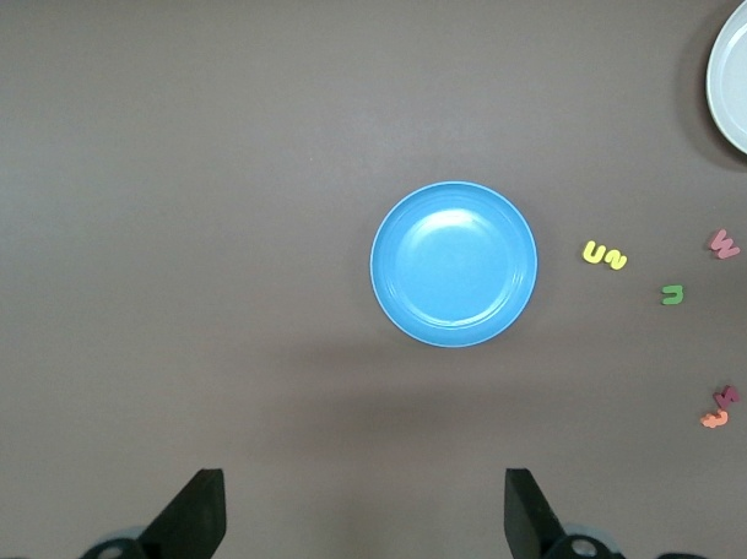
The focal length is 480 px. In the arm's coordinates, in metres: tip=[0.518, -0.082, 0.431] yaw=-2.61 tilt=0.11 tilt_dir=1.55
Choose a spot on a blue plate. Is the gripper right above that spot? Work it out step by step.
Blue plate: pixel (454, 251)
Where the gripper would land: (408, 286)
Gap right in the picture ≈ 0.056 m
Gap up in the picture ≈ 0.041 m
Picture right, in the arm's axes = (cos(yaw), sin(yaw)) = (cos(-2.61), sin(-2.61)) = (-0.862, -0.507)
Picture up, in the arm's axes = (-sin(yaw), cos(yaw)) = (0.507, -0.862)
Move = gap right × picture right + gap up × picture up = 0.056 × (-0.862, -0.507) + 0.041 × (0.507, -0.862) = (-0.027, -0.064) m
New position = tip + move = (0.518, -0.082) + (-0.027, -0.064) = (0.491, -0.146) m
Distance to move = √((-0.027)² + (-0.064)²) = 0.069 m
Lined up (within 0.02 m)? 0.069 ≥ 0.02, so no
